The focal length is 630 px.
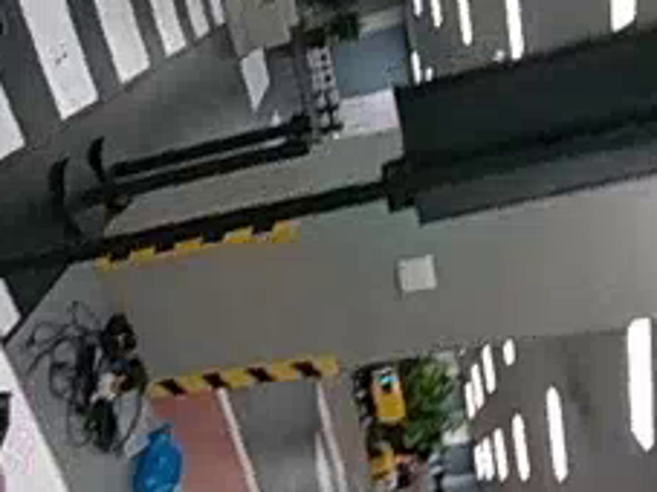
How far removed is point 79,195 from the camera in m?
2.20

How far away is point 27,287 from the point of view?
1834 mm

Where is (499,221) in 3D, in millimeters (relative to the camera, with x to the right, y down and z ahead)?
(582, -89, 2286)

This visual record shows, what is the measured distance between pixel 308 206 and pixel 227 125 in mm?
3920

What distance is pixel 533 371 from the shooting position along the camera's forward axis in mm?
8883

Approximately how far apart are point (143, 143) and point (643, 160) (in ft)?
7.64

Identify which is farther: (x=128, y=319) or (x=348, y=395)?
(x=348, y=395)

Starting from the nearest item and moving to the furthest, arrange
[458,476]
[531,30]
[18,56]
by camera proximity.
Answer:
[18,56]
[531,30]
[458,476]

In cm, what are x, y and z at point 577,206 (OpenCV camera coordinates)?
(83.8, -13.8, 227.5)

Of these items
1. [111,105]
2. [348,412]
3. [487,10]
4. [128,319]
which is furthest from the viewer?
[348,412]

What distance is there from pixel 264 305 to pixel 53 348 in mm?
798

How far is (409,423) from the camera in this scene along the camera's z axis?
10609mm

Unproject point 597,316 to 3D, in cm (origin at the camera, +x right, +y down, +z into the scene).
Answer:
(94.2, 24.8, 239.2)

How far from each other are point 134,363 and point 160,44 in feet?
6.87

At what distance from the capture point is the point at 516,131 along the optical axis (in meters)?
1.42

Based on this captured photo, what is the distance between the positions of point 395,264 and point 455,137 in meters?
0.94

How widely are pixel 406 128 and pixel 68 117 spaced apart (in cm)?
146.2

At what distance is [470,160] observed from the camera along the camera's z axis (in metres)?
1.39

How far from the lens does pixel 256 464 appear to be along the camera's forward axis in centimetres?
402.6

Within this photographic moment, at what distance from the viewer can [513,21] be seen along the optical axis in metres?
6.04

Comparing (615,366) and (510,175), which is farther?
(615,366)

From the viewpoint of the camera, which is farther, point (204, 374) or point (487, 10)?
point (487, 10)

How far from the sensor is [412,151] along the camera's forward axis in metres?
1.45
